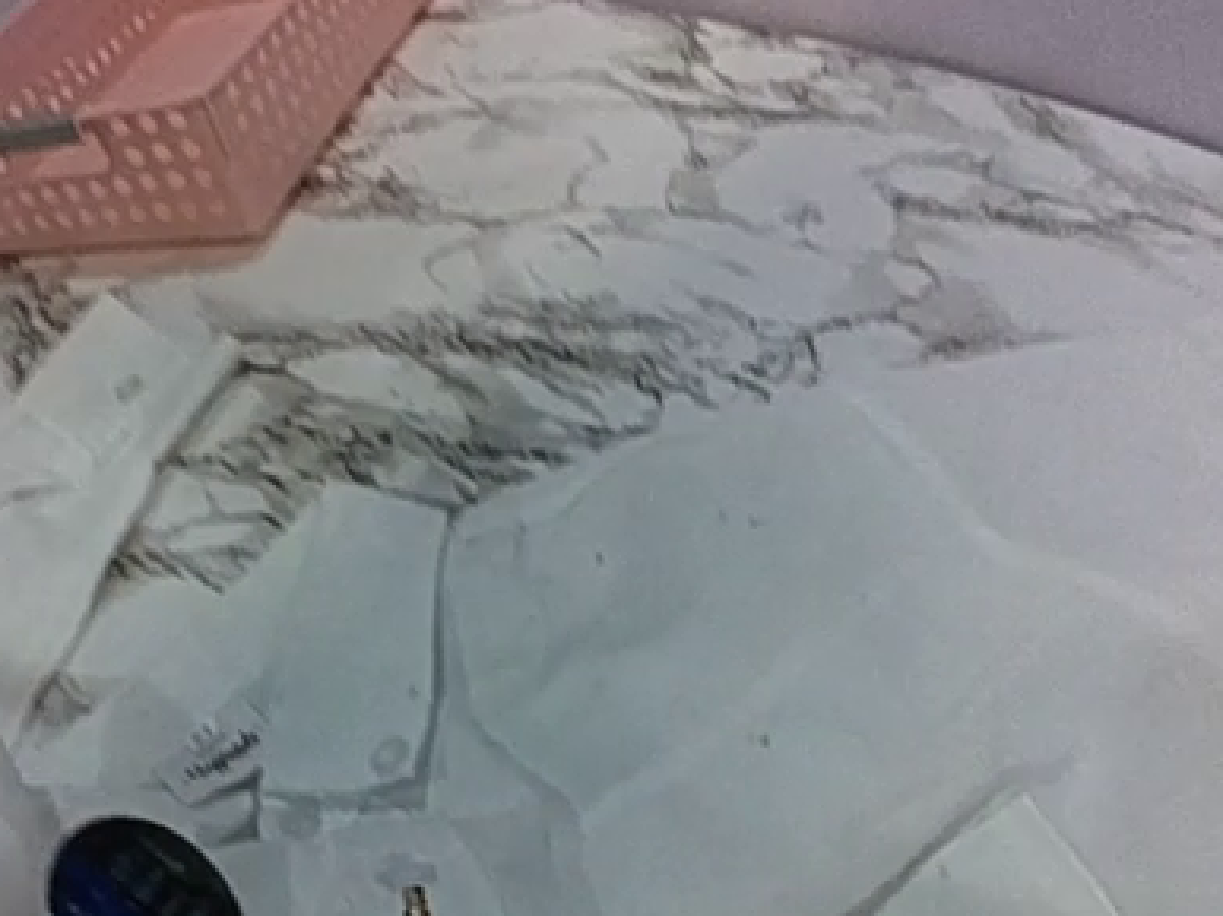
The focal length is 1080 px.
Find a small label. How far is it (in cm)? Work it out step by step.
Location: (223, 752)
Opposite edges: (174, 791), (264, 721)
Size in the image = √((264 - 174)² + (791 - 721)²) = 114 px
Real size ≈ 3.2 cm
Distance = focal length · real size / size in the image = 1080 · 3.2 / 114 = 30.3 cm
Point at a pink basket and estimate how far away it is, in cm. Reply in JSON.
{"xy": [153, 36], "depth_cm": 63.3}
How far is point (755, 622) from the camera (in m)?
0.28
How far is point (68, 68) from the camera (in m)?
0.56
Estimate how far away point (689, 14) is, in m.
0.52
